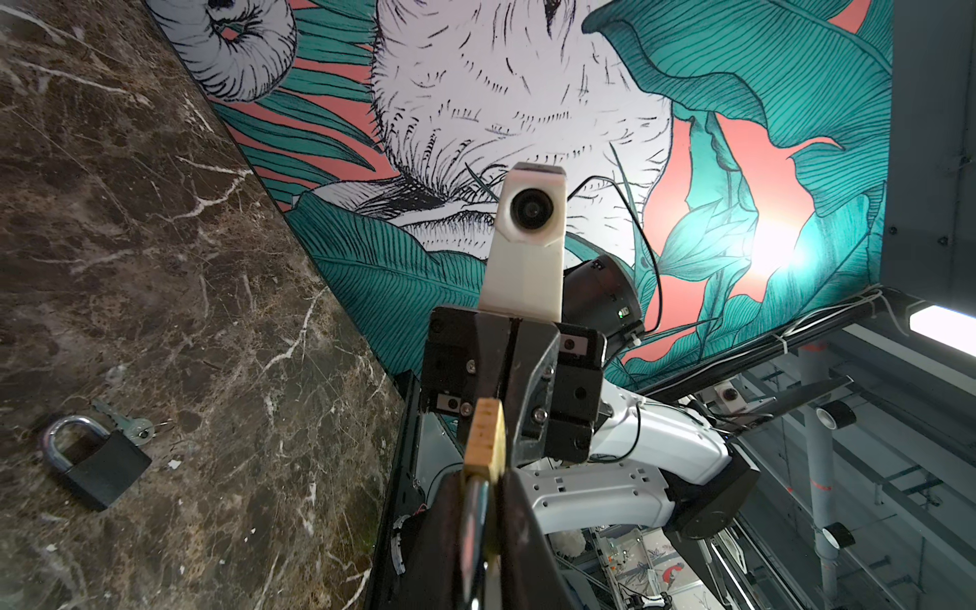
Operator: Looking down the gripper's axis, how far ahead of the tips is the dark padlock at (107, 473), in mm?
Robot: 73
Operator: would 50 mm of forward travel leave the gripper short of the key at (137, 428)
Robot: Yes.
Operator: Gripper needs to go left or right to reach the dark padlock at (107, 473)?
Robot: left
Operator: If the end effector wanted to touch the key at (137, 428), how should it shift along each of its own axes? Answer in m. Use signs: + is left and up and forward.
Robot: (0.223, -0.089, 0.107)
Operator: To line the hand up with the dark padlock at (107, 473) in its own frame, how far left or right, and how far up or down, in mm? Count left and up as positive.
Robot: (211, -86)
